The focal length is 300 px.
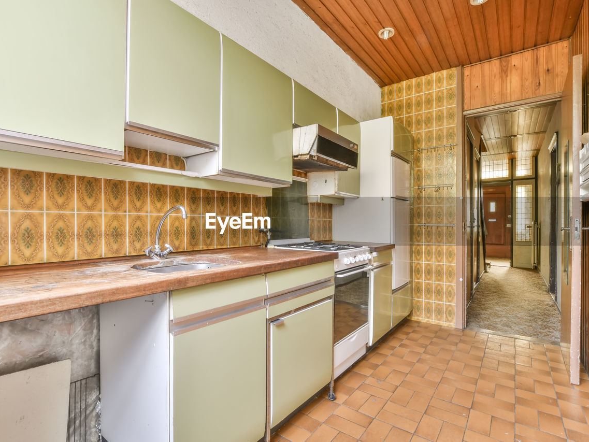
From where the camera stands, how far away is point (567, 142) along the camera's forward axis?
2418 mm

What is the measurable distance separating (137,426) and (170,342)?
17.7 inches

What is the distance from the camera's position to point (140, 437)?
3.78 feet

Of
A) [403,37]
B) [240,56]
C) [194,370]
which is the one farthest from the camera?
[403,37]

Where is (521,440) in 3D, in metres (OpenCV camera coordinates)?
(1.17, 1.13, 1.58)

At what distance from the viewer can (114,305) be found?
1.29 metres

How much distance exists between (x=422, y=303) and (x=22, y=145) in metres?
3.65

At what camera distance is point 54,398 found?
3.99ft

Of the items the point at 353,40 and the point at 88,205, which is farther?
the point at 353,40

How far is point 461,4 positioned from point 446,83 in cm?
105

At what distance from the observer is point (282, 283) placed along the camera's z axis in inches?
59.7

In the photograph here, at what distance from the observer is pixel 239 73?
1.66 metres

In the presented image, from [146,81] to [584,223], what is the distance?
3.06m

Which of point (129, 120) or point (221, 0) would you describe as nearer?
point (129, 120)

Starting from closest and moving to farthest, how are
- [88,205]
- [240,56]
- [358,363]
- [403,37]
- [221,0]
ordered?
1. [88,205]
2. [240,56]
3. [221,0]
4. [358,363]
5. [403,37]

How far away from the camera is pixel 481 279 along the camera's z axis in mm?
6015

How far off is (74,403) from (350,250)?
1.75 meters

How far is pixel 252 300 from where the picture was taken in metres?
1.35

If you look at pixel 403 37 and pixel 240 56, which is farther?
pixel 403 37

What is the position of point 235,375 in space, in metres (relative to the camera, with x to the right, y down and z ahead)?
(-0.25, 0.65, 1.27)

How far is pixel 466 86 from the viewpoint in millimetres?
3351

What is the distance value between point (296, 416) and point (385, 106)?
11.8 ft

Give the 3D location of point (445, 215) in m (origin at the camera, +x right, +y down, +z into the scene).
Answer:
(1.66, -0.06, 3.36)
